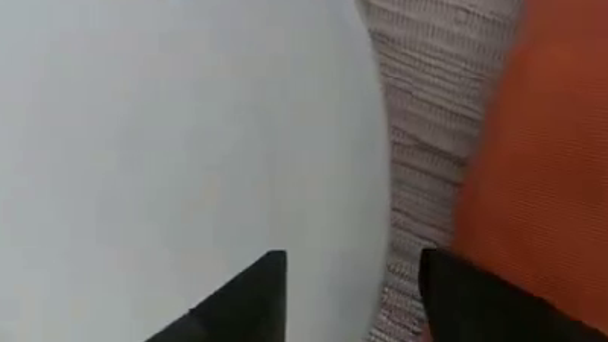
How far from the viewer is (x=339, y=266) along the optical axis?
4.94 inches

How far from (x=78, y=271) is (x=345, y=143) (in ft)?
0.294

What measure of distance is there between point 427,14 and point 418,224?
0.169ft

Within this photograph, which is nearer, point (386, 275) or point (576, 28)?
point (576, 28)

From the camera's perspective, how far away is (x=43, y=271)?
0.151m

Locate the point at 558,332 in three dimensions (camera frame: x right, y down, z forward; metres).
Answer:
(0.034, 0.022, 0.065)

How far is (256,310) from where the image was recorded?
0.073m

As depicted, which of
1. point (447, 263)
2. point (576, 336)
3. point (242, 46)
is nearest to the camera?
point (576, 336)

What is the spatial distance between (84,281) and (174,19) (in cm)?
8.1

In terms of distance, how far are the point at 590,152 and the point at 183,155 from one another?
3.85 inches

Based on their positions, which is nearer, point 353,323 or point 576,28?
point 576,28

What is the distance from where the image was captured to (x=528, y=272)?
10.4cm

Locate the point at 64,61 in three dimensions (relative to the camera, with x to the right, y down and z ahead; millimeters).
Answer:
(-67, -31, 141)

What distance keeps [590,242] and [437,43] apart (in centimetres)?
5.7

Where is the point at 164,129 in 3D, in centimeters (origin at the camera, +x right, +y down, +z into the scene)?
(-3.8, -1.1, 13.5)

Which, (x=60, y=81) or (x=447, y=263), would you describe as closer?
(x=447, y=263)

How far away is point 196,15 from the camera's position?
0.129 meters

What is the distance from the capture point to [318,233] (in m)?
0.126

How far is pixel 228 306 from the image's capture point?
0.243ft

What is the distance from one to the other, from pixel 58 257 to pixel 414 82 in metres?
0.115

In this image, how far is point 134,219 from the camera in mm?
141

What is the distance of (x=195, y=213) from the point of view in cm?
13.5

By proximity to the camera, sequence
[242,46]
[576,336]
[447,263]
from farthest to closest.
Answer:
1. [242,46]
2. [447,263]
3. [576,336]
